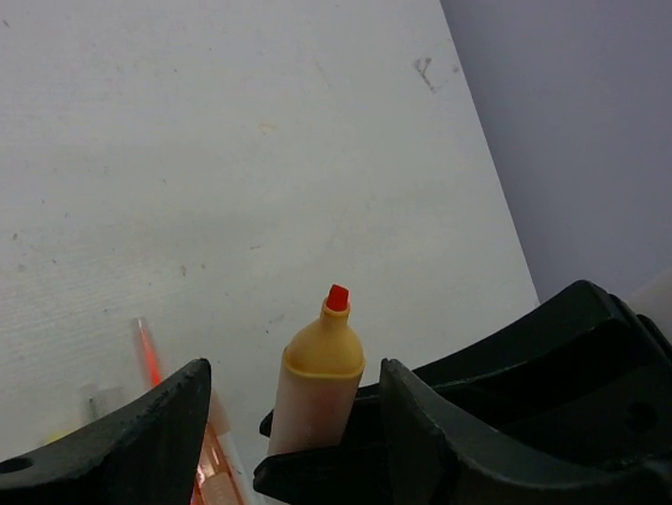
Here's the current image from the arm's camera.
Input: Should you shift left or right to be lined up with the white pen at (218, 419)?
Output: Left.
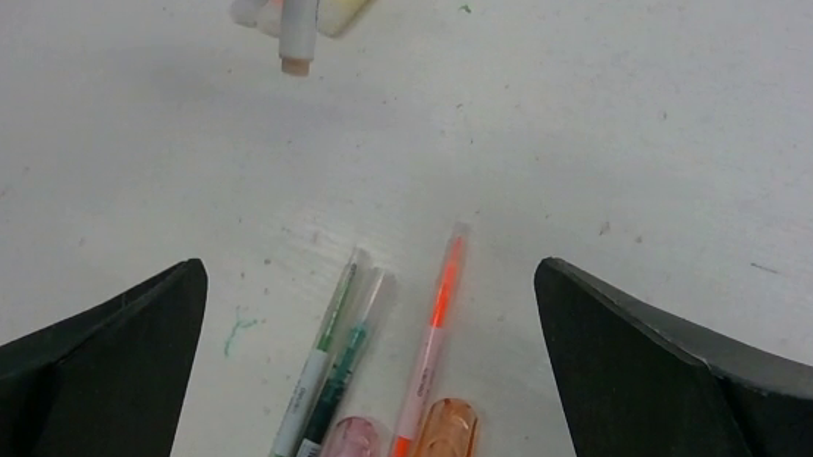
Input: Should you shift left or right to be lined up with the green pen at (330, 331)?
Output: Left.
